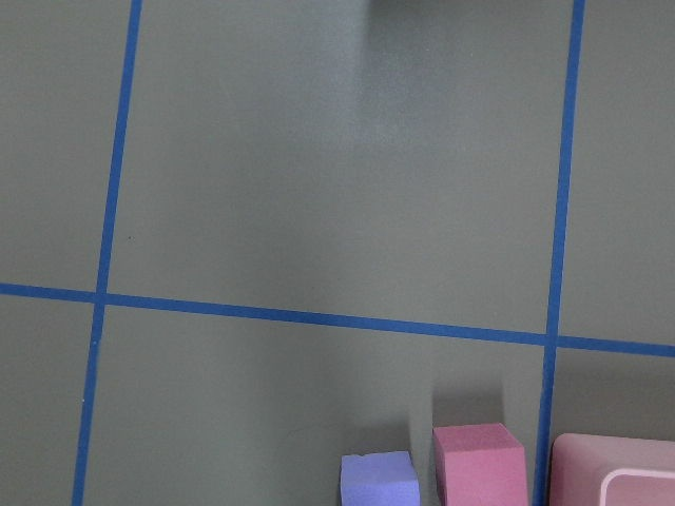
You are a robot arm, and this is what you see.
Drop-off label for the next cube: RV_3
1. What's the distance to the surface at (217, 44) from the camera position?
about 17.5 inches
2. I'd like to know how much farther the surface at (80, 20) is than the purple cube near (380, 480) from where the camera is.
about 3.0 inches
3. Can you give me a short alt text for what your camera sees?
Two small cubes and part of a pink container on a grey surface marked with blue lines.
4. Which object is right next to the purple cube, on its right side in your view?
A pink cube is right next to the purple cube.
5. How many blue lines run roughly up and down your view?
Two blue lines run roughly up and down the view.
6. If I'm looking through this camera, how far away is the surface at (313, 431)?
about 16.9 inches
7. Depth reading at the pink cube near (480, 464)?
about 14.3 inches
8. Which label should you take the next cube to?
RV_3
